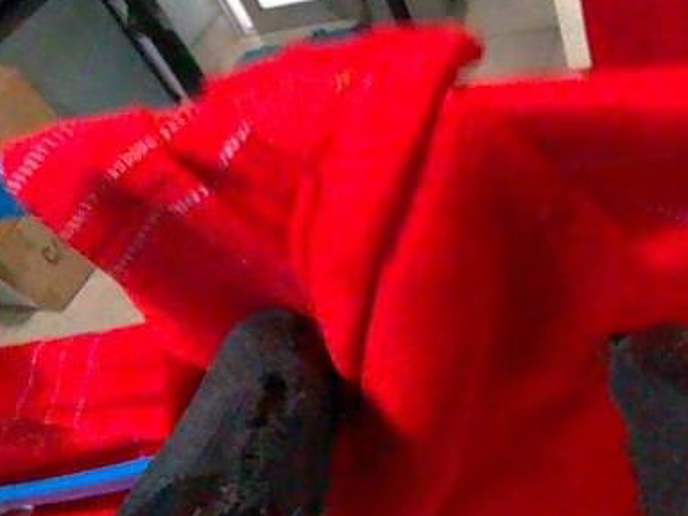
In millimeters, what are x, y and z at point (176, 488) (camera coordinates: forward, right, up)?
(65, -15, -20)

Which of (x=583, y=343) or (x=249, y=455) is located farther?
(x=583, y=343)

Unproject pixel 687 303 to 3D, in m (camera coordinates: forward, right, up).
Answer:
(0.099, 0.049, -0.007)

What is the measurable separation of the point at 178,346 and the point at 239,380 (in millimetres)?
26

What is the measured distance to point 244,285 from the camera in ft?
0.301

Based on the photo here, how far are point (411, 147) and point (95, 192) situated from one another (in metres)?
0.036

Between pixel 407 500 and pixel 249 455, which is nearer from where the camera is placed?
pixel 249 455

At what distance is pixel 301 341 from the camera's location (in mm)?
84

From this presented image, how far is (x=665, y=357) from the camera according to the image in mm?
82

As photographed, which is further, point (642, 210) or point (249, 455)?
point (642, 210)

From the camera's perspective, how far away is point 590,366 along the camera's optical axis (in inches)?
3.95

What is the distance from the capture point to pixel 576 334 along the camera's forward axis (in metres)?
0.098

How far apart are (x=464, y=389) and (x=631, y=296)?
0.028m

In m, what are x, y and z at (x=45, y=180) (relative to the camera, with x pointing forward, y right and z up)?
(0.086, -0.034, 0.009)

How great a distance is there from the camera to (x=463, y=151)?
0.079 metres

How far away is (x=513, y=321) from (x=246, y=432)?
1.59 inches

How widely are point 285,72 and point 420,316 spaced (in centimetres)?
3.2

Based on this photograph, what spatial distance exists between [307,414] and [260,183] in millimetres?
27

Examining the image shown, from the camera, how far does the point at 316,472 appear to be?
0.239 feet

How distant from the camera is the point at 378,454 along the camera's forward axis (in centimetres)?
8.9

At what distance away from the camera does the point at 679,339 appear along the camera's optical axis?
8.4 cm
